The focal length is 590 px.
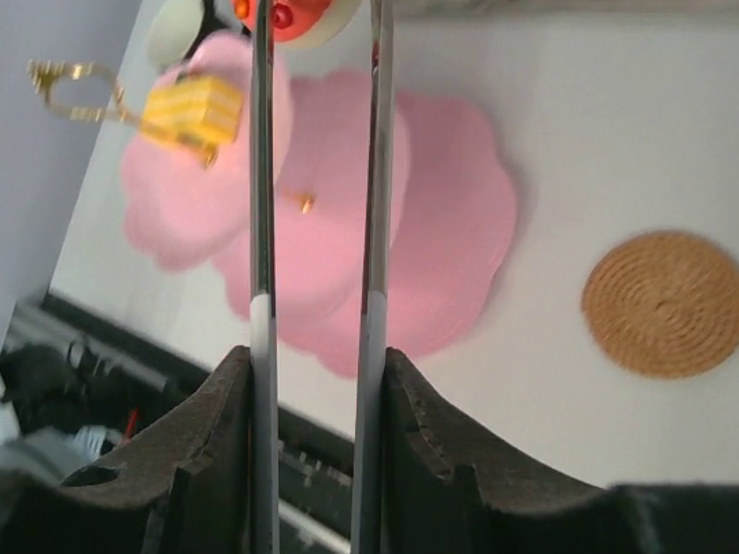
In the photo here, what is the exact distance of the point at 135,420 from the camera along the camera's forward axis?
25.60 inches

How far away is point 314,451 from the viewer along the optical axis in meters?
0.533

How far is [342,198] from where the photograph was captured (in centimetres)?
43.2

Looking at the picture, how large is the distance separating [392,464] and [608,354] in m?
0.347

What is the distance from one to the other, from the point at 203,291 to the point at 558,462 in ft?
1.322

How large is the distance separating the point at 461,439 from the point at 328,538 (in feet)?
1.514

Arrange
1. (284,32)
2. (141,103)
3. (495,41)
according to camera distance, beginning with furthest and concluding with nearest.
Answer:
1. (141,103)
2. (495,41)
3. (284,32)

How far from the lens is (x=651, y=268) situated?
1.361 feet

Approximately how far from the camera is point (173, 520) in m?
0.061

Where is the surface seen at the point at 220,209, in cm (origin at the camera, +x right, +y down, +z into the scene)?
(-9.1, -4.1, 35.3)

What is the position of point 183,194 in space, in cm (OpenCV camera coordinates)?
(-12.1, -5.4, 37.7)

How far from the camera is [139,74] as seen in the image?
0.792 meters

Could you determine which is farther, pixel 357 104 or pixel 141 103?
pixel 141 103

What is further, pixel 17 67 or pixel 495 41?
pixel 17 67

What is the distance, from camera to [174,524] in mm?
62

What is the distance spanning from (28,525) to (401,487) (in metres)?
0.072

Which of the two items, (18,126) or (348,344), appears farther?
(18,126)

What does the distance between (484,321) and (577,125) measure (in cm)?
16.6

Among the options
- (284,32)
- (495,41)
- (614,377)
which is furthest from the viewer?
(495,41)

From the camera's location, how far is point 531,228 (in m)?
0.468

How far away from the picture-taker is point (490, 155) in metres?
0.485

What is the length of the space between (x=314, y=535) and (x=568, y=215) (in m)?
0.339

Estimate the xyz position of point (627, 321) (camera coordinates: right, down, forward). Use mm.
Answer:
(175, 31, 416)
